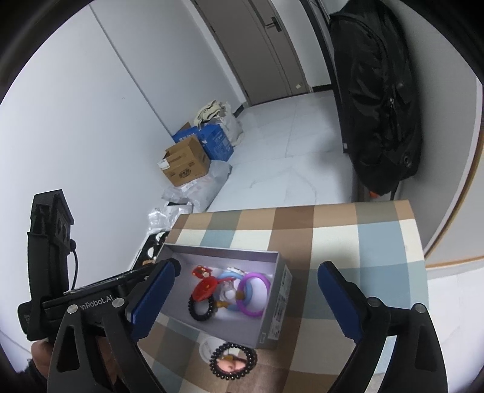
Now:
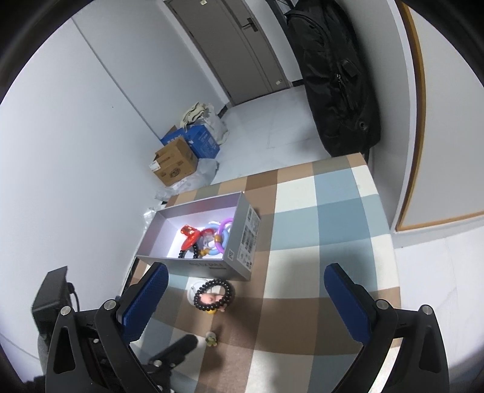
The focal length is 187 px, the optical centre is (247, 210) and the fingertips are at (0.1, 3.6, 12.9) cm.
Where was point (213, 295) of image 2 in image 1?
[232, 361]
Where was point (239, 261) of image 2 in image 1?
[269, 339]
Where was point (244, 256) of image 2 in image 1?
[274, 329]
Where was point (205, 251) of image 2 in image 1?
[222, 304]
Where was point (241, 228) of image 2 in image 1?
[275, 300]
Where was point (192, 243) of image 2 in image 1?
[208, 294]
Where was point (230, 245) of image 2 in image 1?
[264, 326]
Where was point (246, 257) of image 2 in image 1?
[275, 329]
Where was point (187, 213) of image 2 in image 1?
[203, 254]
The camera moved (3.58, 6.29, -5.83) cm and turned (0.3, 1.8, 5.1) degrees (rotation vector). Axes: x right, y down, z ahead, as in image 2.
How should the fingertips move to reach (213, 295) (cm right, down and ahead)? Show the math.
In image 1: (232, 361)
Lens distortion: too large to triangulate
Depth ≈ 21.0 cm
Right of the camera ≈ -4.2 cm
Down from the camera ≈ 10.5 cm
From the fingertips = (right, down, depth) - fingertips = (-4.2, 10.5, 21.0) - (0.1, 3.6, 12.9) = (-4.3, 6.9, 8.1) cm
If I closed now, would that point be between the fingertips? no
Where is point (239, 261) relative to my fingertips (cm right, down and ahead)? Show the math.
In image 1: (269, 339)
Lens distortion: too large to triangulate
Depth ≈ 20.5 cm
Right of the camera ≈ -0.9 cm
Down from the camera ≈ 5.8 cm
From the fingertips = (right, down, depth) - fingertips = (-0.9, 5.8, 20.5) - (0.1, 3.6, 12.9) = (-1.0, 2.2, 7.6) cm
If I closed now, would that point be between the fingertips? no
